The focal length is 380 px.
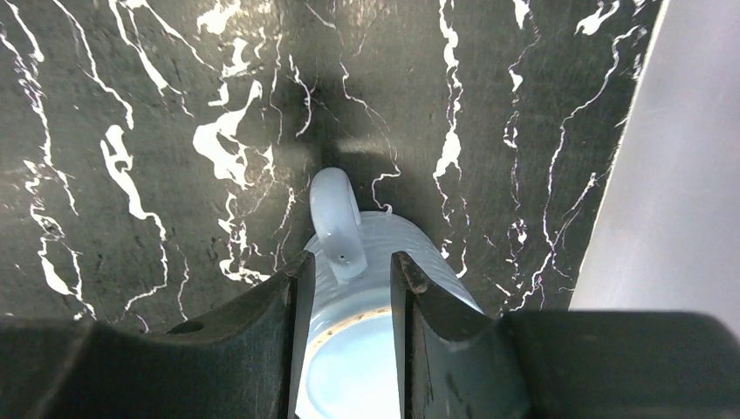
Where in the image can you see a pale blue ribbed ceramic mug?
(436, 253)

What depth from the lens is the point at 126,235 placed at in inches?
8.42

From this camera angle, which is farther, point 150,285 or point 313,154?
point 150,285

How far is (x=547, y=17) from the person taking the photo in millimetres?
193

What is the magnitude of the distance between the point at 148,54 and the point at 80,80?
35 mm

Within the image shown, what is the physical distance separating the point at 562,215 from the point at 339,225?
168 millimetres

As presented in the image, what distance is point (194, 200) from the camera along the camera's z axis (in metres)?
0.210

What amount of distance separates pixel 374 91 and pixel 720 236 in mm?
205

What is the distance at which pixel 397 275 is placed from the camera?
11.9 centimetres

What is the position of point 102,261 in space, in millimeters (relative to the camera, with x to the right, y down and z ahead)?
(-157, 28, 219)

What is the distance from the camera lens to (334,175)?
0.183 m

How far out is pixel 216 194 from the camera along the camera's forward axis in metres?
0.211

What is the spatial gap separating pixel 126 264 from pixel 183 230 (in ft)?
0.137

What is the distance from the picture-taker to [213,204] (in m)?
0.213

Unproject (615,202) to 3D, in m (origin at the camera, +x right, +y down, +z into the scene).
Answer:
(0.165, -0.007, 0.252)

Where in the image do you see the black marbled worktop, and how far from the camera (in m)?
[131, 131], 0.189 m

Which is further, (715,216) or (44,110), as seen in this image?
(715,216)

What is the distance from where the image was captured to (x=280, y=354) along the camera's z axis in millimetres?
94

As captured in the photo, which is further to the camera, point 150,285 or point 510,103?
point 150,285
